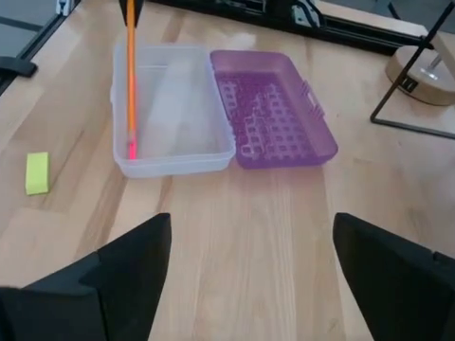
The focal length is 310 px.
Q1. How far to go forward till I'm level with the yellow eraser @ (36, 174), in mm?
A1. 195 millimetres

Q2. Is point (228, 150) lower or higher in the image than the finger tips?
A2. higher

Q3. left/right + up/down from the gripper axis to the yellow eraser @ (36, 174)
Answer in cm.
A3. 20.2 centimetres left / 5.7 centimetres down

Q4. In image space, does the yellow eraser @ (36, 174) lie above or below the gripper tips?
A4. above

